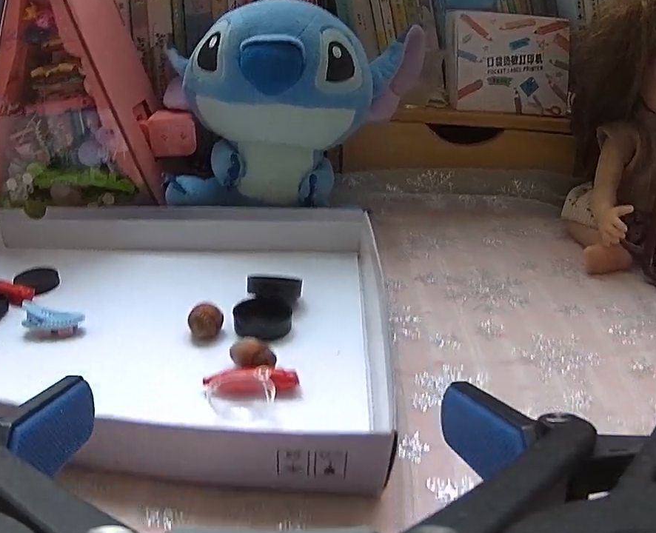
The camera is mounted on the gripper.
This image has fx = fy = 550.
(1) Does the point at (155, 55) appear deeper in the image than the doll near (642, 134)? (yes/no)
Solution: yes
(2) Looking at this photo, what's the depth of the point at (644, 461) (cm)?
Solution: 7.3
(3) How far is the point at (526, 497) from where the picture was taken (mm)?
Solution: 67
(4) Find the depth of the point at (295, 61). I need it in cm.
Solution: 37.5
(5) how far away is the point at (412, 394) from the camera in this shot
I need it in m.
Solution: 0.269
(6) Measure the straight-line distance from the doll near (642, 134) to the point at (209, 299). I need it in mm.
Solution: 370
